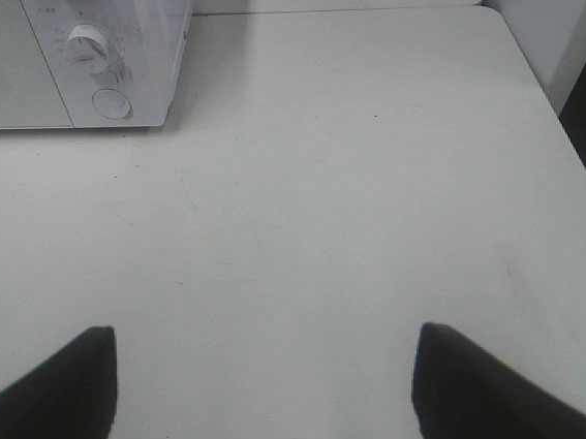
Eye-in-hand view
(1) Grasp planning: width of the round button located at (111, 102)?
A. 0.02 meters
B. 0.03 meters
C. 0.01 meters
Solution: B. 0.03 meters
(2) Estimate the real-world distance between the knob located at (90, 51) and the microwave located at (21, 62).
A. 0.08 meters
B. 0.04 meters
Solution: A. 0.08 meters
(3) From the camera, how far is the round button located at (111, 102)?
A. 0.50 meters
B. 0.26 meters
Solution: A. 0.50 meters
